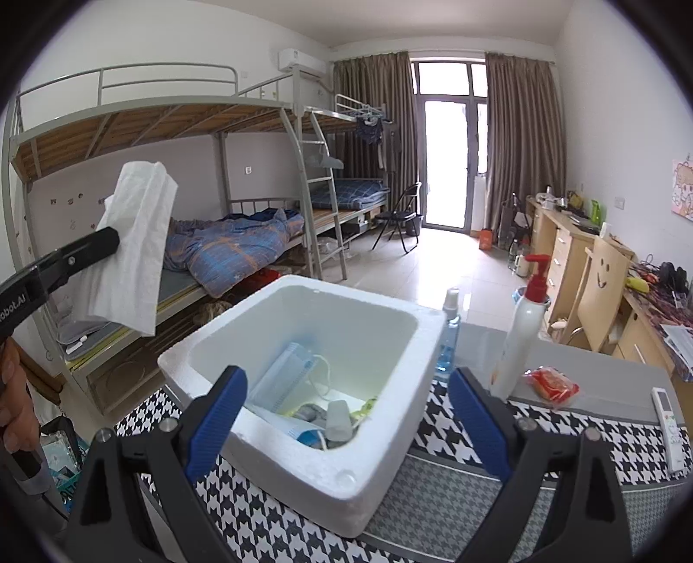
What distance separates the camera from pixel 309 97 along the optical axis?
9.661 ft

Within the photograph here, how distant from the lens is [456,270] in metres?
2.481

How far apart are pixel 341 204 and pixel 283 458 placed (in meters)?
3.132

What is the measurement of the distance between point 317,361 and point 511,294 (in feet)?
7.434

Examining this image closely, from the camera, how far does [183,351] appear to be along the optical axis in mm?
178

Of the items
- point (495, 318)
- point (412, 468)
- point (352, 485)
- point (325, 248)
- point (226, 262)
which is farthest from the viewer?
point (325, 248)

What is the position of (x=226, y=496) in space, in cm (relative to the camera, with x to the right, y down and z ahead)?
(-13.1, 21.8, 20.4)

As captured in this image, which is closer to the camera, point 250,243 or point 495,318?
point 250,243

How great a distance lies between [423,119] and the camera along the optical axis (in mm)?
3081

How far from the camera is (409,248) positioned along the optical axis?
9.911ft

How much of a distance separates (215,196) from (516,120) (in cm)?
368.6

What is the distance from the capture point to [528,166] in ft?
8.430

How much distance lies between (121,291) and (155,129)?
78.19 inches

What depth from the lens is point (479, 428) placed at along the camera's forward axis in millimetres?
76

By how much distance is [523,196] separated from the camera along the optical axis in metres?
2.749

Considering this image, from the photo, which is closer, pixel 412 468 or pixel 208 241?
pixel 412 468

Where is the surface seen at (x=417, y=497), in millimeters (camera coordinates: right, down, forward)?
(72, 206, 206)

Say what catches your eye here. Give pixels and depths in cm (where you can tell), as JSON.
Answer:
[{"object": "foam box", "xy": [392, 468]}, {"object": "blue face mask", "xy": [282, 381], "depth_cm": 27.0}]
